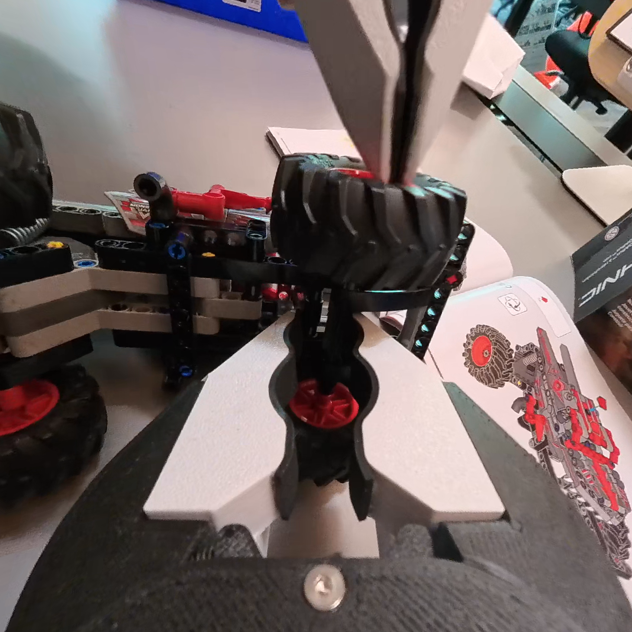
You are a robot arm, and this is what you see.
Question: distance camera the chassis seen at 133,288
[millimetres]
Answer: 125

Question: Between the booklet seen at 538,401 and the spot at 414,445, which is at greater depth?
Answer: booklet seen at 538,401

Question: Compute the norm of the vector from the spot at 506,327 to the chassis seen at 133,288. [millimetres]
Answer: 208

